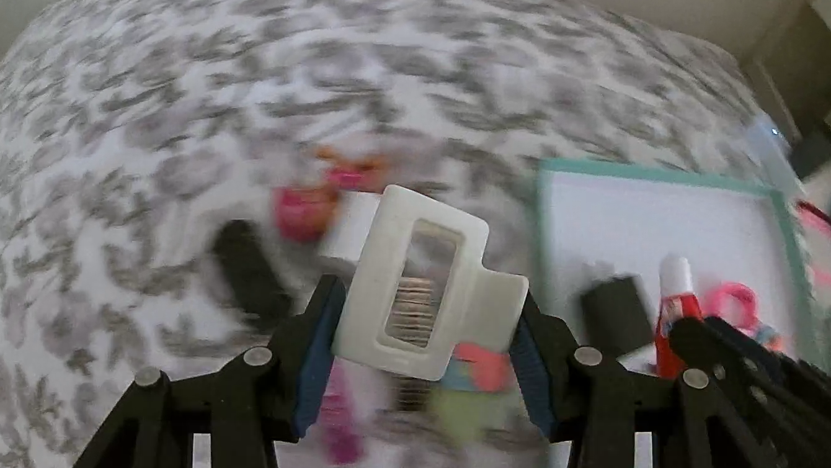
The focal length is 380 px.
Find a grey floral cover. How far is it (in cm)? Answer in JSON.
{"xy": [146, 115], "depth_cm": 27.5}
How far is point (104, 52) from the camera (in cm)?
32.5
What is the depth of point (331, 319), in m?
0.097
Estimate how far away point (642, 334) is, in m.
0.185
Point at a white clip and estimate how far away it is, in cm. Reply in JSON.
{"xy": [480, 302], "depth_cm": 10.0}
